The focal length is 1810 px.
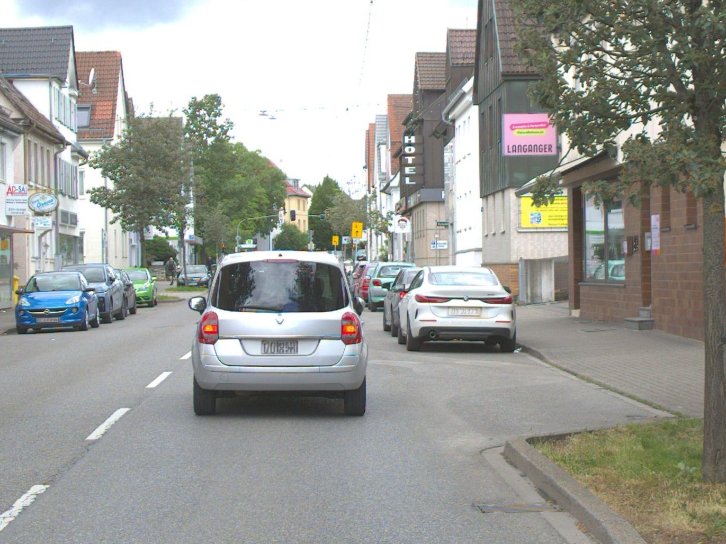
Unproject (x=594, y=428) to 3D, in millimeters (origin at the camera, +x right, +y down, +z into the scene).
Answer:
(2131, 1433, 16776)

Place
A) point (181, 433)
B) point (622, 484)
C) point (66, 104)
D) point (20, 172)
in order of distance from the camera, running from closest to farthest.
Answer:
point (622, 484) → point (181, 433) → point (20, 172) → point (66, 104)

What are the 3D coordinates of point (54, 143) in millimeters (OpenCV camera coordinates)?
(-11305, -4673, 66242)

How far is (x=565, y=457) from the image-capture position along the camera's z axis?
14.0 m

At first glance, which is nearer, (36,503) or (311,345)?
(36,503)

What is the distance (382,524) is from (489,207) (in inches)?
2199

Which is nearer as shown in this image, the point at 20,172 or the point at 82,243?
the point at 20,172

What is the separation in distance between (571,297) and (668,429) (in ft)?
120

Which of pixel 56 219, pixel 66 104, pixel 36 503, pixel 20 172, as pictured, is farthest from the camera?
pixel 66 104

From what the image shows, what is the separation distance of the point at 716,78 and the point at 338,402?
6304 millimetres

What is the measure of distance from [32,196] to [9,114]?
3.29m

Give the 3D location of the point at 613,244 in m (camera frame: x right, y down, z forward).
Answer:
(5.87, -0.64, 42.76)

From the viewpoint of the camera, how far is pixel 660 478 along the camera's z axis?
42.1 feet

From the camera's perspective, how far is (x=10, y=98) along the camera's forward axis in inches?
2470

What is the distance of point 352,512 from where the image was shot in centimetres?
1116

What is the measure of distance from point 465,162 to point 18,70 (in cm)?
1870

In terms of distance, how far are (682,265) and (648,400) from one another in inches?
448

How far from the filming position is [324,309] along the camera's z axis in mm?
16433

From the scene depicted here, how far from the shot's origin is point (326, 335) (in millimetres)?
16398

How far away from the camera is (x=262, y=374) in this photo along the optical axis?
53.5 ft

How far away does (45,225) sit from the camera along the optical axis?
206ft

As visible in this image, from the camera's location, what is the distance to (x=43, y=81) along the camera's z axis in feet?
232

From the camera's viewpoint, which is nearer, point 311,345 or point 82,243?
point 311,345
